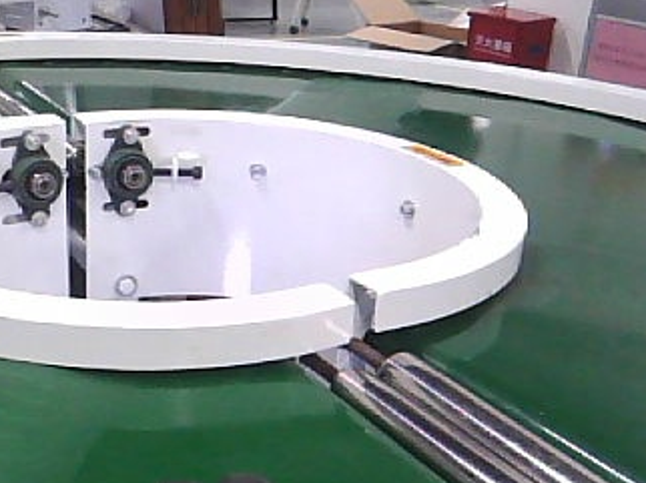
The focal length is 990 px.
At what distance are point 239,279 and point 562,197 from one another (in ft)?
1.222

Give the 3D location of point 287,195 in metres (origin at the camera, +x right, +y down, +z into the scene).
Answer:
(-0.041, -0.054, 1.164)

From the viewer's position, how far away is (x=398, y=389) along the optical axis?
2.178 ft

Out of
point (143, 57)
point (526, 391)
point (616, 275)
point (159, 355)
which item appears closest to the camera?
point (159, 355)

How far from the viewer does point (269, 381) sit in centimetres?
65.3

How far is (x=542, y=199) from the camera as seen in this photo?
3.625 feet

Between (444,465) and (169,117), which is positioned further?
(169,117)

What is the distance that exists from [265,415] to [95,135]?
59.5cm

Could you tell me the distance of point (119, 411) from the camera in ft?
1.955

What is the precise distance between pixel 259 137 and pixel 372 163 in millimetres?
141

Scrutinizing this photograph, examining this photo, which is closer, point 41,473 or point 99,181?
point 41,473

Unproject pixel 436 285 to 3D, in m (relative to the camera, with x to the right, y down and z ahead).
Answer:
(0.083, 0.033, 0.745)

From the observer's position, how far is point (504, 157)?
49.69 inches

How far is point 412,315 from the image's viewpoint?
29.02 inches

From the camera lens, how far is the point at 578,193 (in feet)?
3.730

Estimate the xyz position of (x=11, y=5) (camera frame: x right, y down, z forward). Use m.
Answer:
(-0.626, -0.477, 1.973)

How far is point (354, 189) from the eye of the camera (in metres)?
1.126

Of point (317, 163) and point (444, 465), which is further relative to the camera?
point (317, 163)

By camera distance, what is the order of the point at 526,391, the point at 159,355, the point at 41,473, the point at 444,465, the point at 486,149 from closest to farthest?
the point at 41,473 → the point at 444,465 → the point at 159,355 → the point at 526,391 → the point at 486,149

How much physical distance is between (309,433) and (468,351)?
17.8 centimetres

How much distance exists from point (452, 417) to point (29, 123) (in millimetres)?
637

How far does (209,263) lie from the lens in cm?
119.2

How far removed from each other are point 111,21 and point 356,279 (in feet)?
5.381
